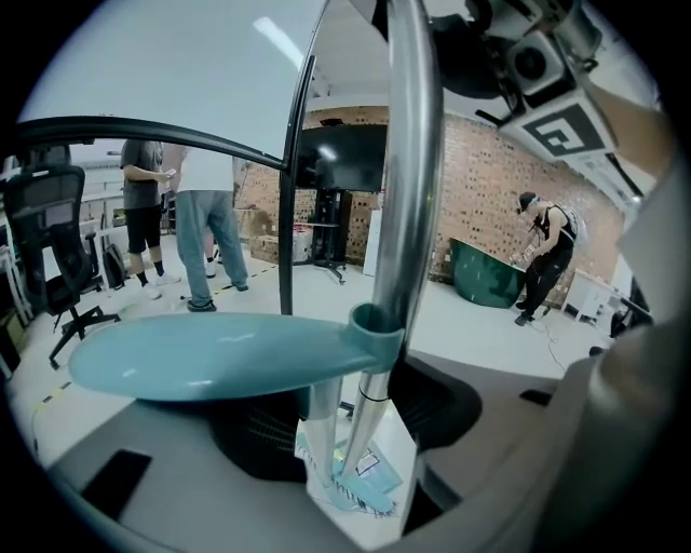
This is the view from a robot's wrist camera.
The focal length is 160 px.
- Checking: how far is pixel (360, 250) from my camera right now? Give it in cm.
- 232.9 centimeters, roughly.
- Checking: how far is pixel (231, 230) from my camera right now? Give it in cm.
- 105.7 centimeters, roughly.
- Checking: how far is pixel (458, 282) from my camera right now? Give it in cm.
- 171.0 centimeters, roughly.
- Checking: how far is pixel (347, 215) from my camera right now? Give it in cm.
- 215.3 centimeters, roughly.
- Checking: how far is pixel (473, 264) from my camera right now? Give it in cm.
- 146.5 centimeters, roughly.
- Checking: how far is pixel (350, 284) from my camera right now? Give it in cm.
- 171.4 centimeters, roughly.
